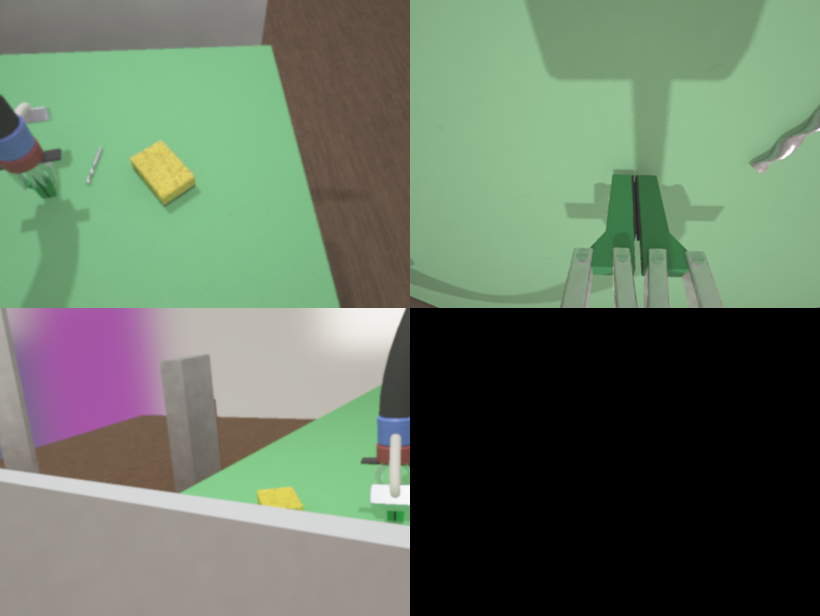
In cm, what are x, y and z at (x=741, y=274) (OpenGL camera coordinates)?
(14.9, -14.1, -26.8)

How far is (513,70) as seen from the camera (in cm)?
7.7

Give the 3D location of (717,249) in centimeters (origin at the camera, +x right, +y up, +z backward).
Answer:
(9.4, -8.7, -20.8)

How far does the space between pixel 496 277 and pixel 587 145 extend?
0.285 metres

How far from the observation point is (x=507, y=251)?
219mm

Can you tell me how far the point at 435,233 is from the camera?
0.187 m

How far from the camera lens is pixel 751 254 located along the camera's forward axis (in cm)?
21.4

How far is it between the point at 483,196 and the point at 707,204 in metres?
0.144

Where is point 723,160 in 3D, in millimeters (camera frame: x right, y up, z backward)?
(55, -3, -113)

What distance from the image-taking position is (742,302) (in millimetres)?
395

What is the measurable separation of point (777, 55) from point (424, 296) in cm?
58.1

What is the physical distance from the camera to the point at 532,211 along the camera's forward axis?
0.515 feet

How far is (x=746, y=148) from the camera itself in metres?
0.105

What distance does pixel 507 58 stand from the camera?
0.074 meters

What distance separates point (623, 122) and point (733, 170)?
6.8 centimetres

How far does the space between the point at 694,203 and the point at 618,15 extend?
0.120 meters

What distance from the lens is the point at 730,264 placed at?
23.8 centimetres
